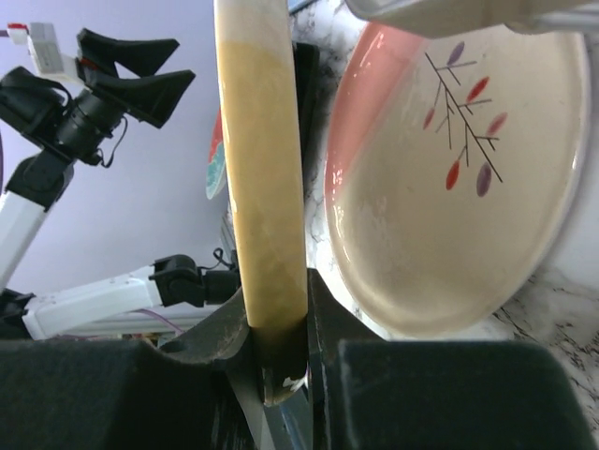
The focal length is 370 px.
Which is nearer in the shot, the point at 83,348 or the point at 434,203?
the point at 83,348

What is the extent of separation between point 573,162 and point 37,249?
97.5cm

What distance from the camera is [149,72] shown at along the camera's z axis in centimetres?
54.2

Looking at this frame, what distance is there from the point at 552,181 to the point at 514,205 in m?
0.018

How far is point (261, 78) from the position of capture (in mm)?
73

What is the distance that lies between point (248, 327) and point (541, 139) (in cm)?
13.1

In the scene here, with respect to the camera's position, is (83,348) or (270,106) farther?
(270,106)

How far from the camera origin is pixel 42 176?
0.491 meters

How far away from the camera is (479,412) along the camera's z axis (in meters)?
0.030

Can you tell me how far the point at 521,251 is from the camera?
0.145m

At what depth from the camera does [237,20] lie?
71mm

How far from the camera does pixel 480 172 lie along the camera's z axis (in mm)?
167

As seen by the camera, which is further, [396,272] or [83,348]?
[396,272]

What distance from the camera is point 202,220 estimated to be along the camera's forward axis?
0.911 meters

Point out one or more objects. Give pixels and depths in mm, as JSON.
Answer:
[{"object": "pink plate", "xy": [449, 207], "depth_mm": 185}]

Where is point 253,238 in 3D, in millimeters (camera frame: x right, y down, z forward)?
(-11, 3, 81)

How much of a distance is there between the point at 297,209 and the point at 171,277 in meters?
0.570

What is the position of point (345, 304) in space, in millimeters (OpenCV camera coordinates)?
(36, 63, 301)
